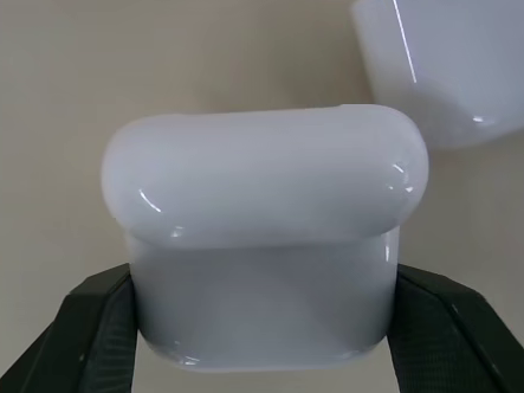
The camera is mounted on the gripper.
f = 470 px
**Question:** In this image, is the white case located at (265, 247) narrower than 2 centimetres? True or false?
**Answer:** False.

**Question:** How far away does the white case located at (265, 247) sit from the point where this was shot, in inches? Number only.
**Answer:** 3.1

